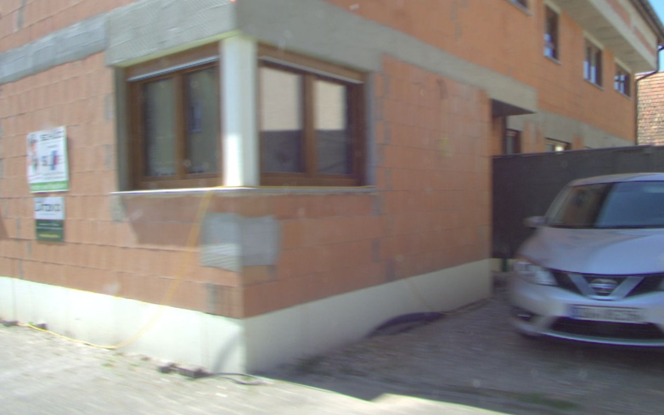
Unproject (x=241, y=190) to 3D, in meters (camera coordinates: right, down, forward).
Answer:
(-0.74, -0.14, 4.61)

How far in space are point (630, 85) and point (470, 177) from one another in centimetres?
1541

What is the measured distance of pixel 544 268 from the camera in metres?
4.40

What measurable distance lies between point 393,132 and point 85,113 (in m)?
3.31

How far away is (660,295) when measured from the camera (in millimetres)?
3768

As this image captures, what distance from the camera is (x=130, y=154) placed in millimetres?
5697

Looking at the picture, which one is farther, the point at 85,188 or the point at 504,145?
the point at 504,145

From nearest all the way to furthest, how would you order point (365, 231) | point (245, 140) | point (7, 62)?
1. point (245, 140)
2. point (365, 231)
3. point (7, 62)

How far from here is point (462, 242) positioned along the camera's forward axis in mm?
7386

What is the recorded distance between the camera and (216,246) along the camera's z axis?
4.63m

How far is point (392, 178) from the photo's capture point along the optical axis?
610cm

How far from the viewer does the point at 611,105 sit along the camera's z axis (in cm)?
1673

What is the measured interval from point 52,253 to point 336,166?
247 inches

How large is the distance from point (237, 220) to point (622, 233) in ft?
10.8

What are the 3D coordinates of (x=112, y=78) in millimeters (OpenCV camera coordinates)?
(-2183, -1245, 5656)

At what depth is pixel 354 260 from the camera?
559 cm

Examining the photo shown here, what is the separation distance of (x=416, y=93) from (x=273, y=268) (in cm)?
296

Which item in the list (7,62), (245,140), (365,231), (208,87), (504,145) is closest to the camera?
(245,140)

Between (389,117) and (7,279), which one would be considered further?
(7,279)

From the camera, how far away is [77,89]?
613cm

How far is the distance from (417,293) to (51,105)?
15.5 feet

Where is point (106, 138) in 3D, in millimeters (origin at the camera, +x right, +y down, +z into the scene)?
(-2291, -675, 5756)
